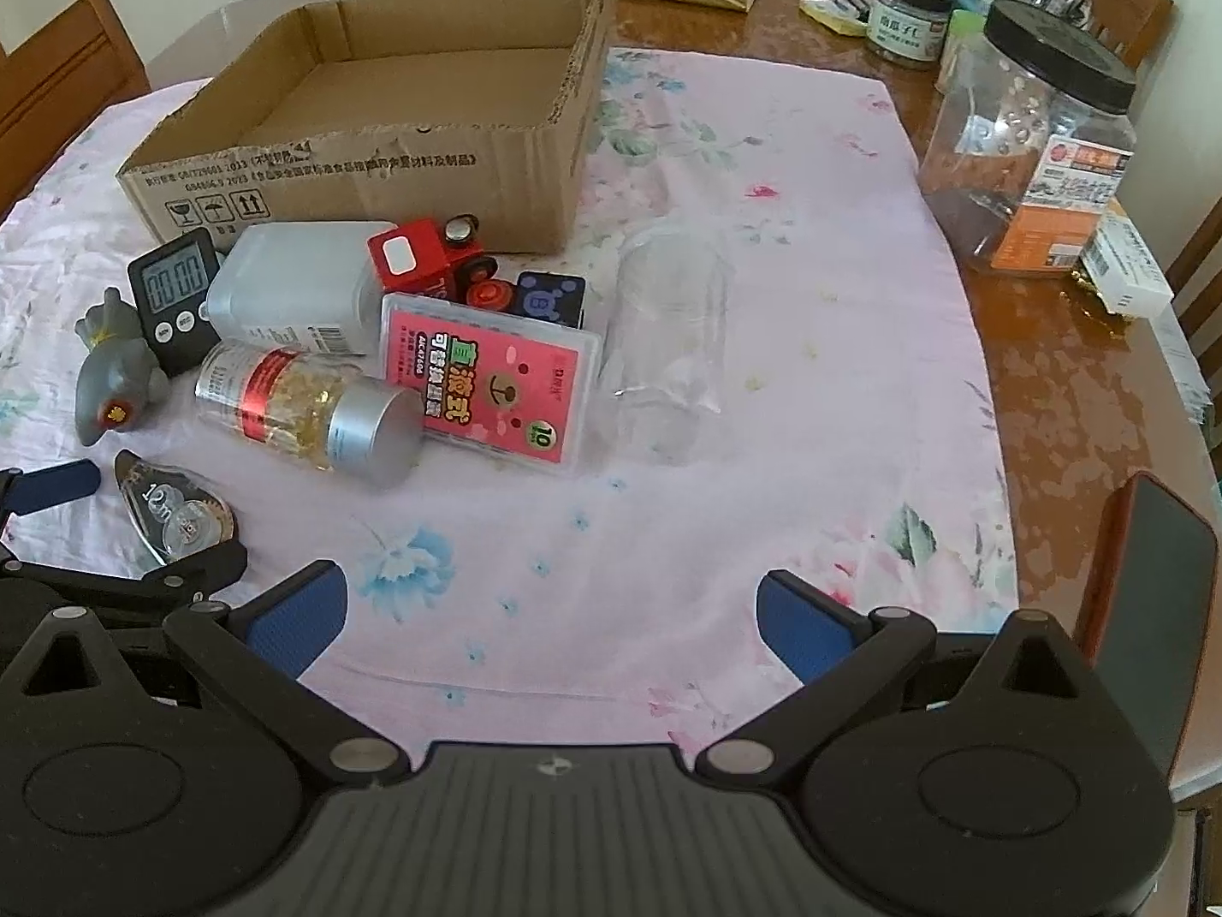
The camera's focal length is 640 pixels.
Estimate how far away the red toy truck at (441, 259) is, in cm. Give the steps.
Actual size ≈ 4.3 cm
Edge pixels: (380, 280), (480, 246)
Apparent size = √((480 − 380)² + (280 − 246)²) = 106 px
Depth = focal length × actual size ÷ apparent size = 640 × 4.3 ÷ 106 = 26.0 cm
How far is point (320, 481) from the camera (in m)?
0.25
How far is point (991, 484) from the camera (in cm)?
22.4
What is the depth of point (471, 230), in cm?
25.1
